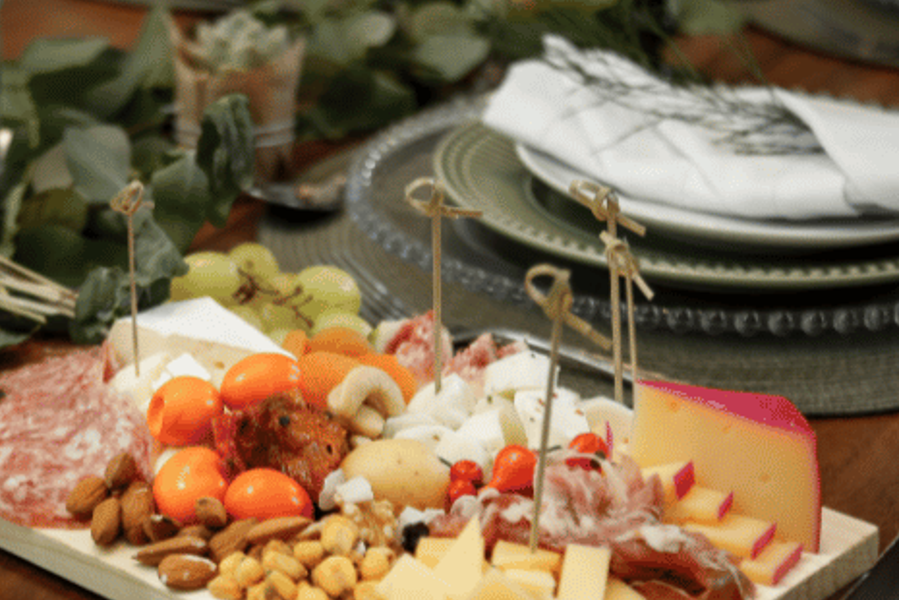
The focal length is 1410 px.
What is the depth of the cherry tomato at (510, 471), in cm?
69.8
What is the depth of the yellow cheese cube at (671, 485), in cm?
69.0
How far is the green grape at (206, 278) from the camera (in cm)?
93.2
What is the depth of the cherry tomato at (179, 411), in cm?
74.7
